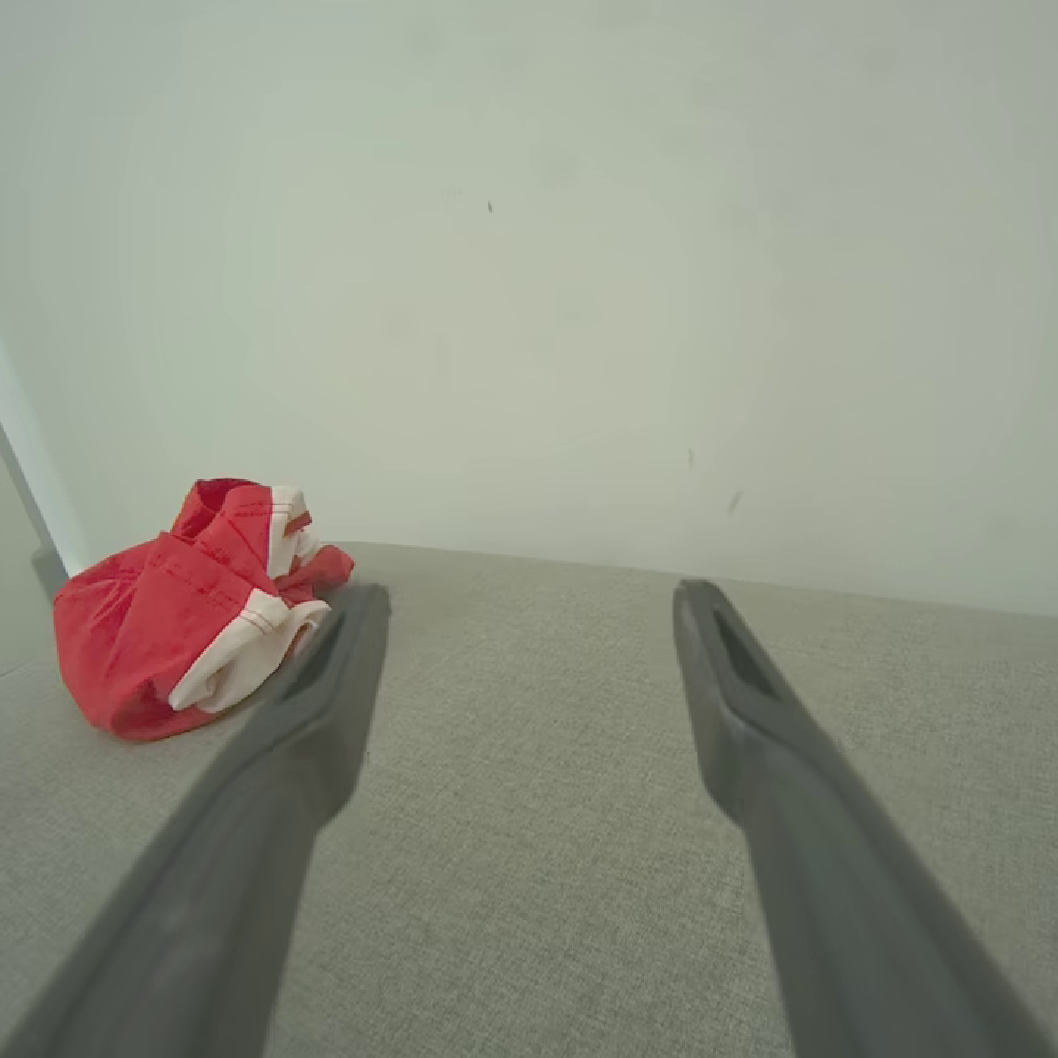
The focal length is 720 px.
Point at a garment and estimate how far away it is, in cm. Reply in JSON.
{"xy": [188, 609], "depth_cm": 35.3}
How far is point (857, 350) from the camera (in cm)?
46.0
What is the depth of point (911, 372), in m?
0.449
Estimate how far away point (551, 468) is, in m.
0.616
